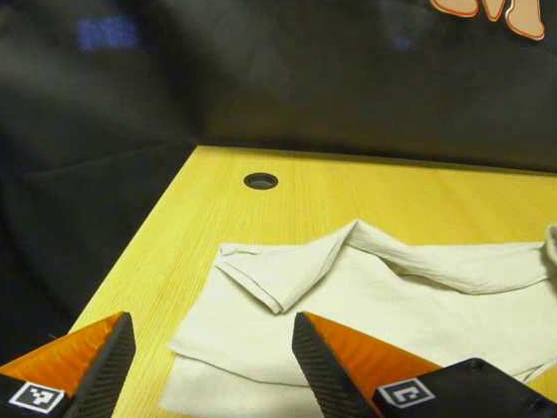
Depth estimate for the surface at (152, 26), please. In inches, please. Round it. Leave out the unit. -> 15
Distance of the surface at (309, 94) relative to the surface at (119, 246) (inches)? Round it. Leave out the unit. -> 21
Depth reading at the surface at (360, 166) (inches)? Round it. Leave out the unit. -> 23
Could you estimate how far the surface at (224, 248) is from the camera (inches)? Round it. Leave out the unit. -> 14
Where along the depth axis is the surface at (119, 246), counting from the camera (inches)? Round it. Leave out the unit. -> 25
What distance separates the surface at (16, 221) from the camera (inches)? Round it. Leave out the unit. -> 20
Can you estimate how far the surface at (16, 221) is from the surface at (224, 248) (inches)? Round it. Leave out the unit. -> 20
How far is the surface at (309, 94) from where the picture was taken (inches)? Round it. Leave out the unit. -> 19
